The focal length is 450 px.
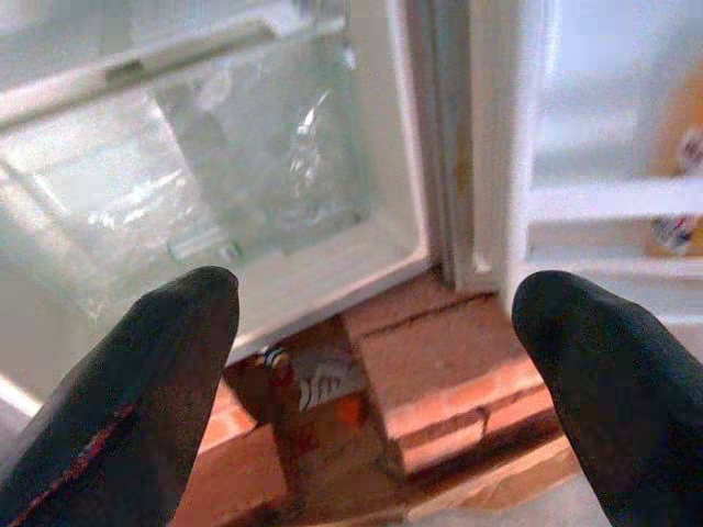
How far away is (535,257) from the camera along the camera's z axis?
0.964 ft

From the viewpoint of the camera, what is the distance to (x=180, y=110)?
37.5 cm

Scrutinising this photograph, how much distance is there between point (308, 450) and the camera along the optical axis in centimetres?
58.2

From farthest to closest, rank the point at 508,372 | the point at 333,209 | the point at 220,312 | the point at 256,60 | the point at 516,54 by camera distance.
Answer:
the point at 333,209 > the point at 508,372 > the point at 256,60 > the point at 516,54 > the point at 220,312

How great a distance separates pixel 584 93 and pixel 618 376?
0.280 metres

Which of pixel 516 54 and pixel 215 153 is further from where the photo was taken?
pixel 215 153

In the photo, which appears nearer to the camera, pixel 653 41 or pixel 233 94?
pixel 653 41

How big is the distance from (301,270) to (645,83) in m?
0.334

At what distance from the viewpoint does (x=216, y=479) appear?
1.687 feet

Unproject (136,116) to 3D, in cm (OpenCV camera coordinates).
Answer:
(-17.8, -11.9, 36.5)

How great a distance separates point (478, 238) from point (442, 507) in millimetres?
318

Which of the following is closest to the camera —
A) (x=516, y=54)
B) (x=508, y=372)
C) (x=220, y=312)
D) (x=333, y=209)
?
(x=220, y=312)

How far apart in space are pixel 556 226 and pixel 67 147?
0.379 meters

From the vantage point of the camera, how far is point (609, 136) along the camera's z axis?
302 mm

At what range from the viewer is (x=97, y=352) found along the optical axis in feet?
0.212

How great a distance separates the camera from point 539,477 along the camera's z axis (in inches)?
19.93

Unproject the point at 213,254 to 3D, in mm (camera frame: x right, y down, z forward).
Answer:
(-150, -9, 476)

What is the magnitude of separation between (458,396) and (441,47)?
302mm

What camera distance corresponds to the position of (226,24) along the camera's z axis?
0.329 meters

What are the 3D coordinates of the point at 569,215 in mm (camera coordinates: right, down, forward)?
(130, -28, 270)

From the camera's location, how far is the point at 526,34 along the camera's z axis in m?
0.204

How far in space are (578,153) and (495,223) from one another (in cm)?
7.6

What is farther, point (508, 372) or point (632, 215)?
point (508, 372)
